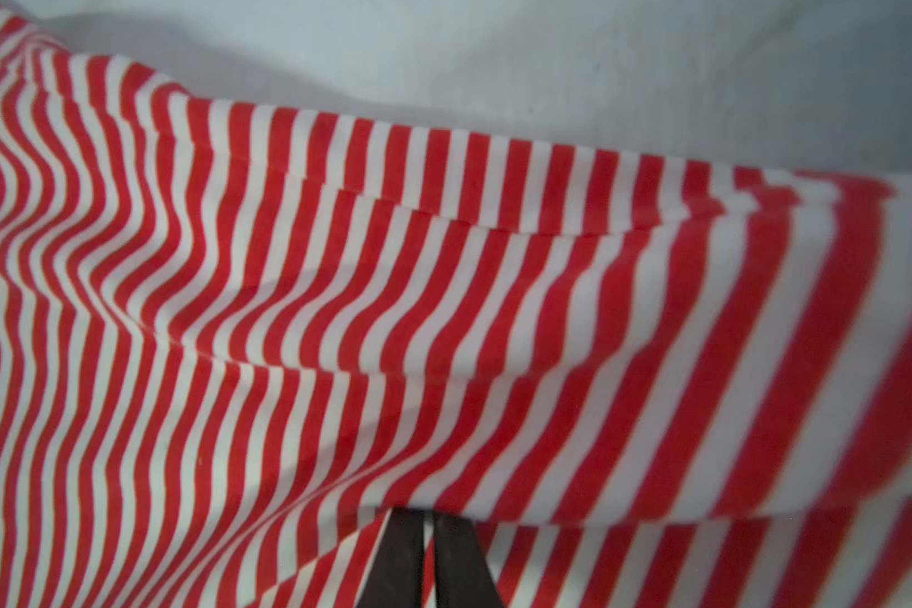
(1) how to center the jaws on the striped cloth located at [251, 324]? left or right, up or down, how much
(in millimeters) A rough figure will do. Count right and up as positive.
Solution: [-50, 32]
(2) How far does the TCP still need to travel forward to reach the level of the striped cloth? (in millimeters) A rough figure will do.
Solution: 28
